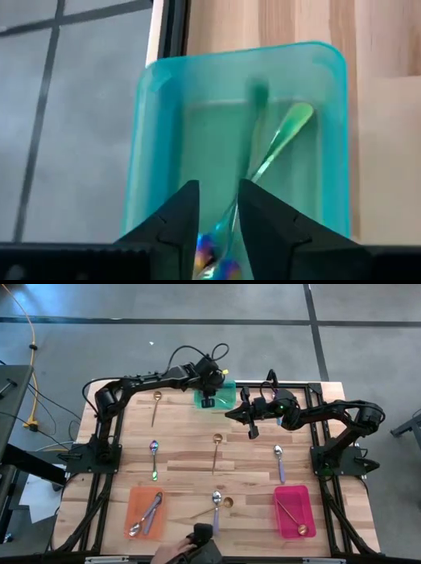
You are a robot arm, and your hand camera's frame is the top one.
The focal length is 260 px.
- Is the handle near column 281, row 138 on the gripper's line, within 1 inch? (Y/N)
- N.
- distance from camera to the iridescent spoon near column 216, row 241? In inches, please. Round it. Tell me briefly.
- Its depth is about 8 inches.
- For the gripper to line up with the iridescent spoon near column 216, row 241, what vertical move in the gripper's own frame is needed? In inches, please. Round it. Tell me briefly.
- Shift 3 inches down to line up.
